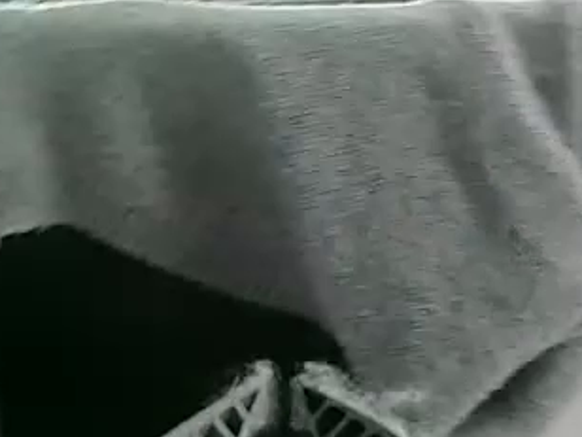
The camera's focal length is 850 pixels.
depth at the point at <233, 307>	43.9 centimeters
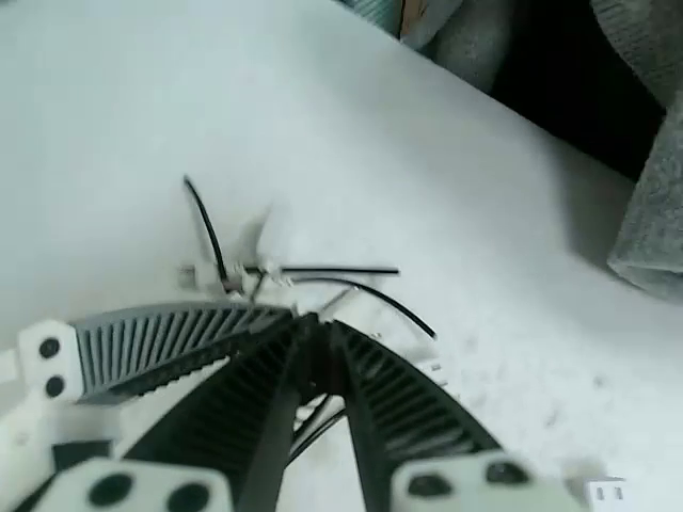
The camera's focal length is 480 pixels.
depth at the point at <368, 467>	8.9 centimeters
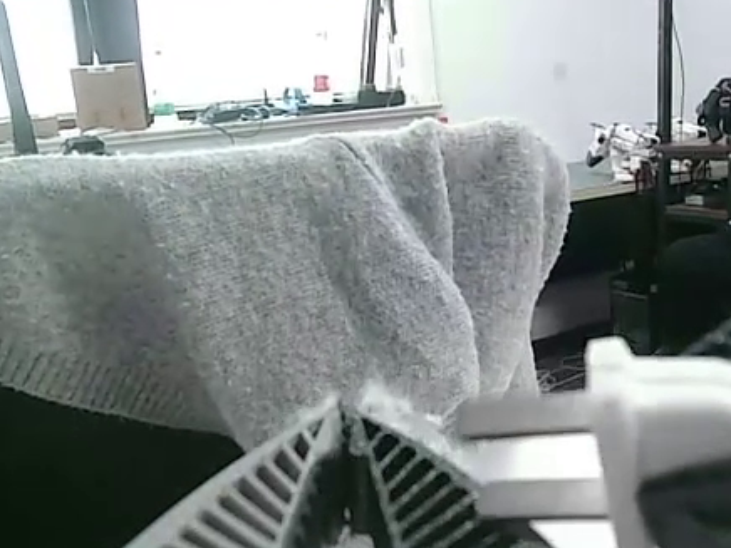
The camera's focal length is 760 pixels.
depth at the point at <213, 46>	237.5 centimeters
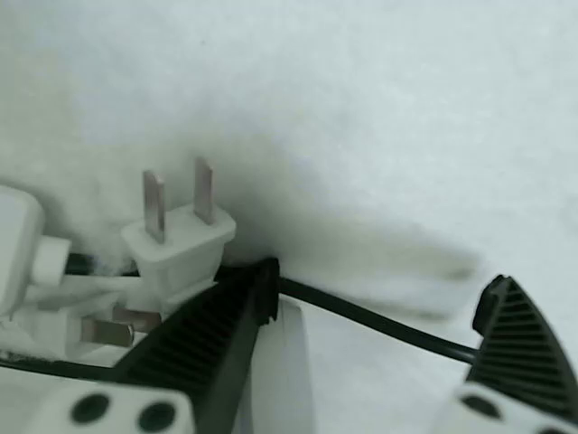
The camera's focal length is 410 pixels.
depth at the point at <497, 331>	9.6 centimeters
